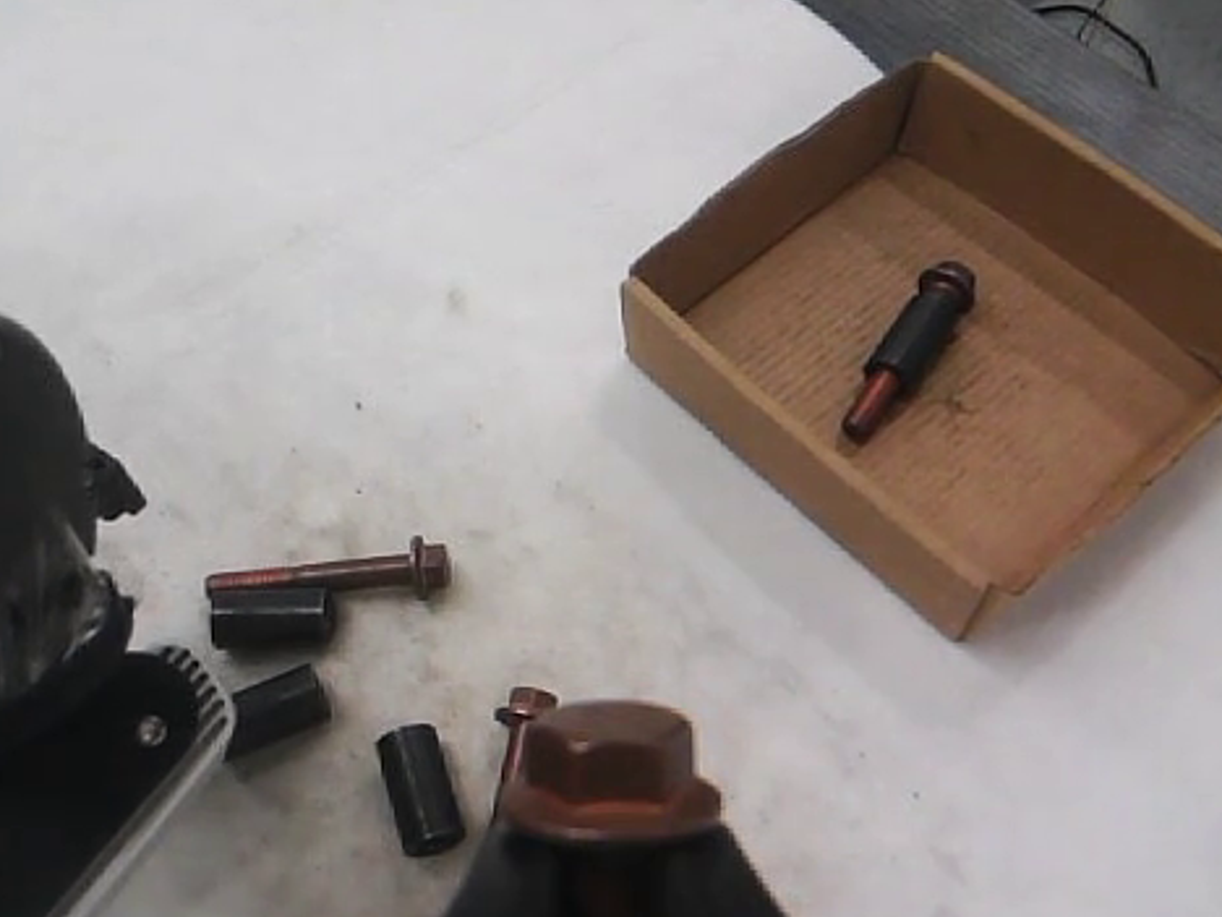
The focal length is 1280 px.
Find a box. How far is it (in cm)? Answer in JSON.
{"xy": [792, 479], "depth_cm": 40.6}
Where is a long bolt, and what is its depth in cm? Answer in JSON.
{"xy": [332, 570], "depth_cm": 39.4}
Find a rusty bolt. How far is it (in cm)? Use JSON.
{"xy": [601, 774], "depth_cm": 10.9}
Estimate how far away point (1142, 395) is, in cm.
43.7
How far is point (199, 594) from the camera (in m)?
0.401
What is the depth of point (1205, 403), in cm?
43.2
